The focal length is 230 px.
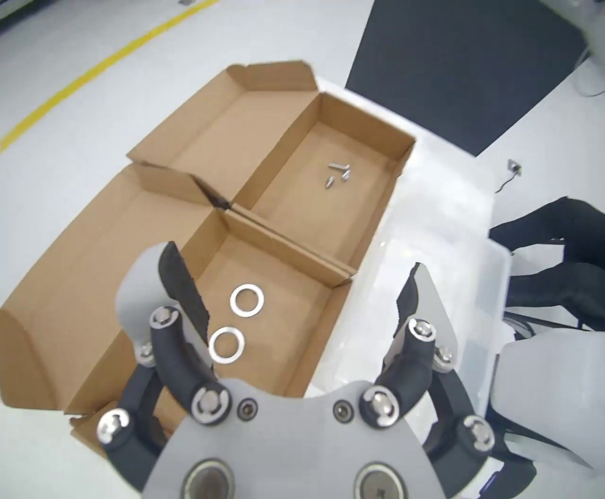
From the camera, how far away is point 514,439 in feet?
1.188

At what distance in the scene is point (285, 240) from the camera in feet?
1.073

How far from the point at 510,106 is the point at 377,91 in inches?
21.85

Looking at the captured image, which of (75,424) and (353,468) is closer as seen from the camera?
(353,468)

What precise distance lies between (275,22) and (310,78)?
7.206ft

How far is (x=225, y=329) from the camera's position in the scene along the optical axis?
327 millimetres

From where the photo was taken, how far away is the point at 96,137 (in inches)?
47.87

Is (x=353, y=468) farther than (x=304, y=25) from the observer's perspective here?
No

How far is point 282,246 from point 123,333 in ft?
0.765

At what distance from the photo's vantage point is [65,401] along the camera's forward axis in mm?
235

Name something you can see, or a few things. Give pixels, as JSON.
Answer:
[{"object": "rings", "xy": [246, 299]}]

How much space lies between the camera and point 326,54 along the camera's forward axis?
1.822m

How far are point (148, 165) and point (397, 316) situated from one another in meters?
0.488

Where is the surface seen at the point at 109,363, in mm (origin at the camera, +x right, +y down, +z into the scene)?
(-229, 137, 264)

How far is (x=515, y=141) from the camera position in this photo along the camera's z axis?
1731mm

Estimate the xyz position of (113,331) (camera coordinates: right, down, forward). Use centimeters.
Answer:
(-22.4, 9.7, 26.8)

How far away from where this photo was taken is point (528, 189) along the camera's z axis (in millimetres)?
1572

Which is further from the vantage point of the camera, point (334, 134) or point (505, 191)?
point (505, 191)
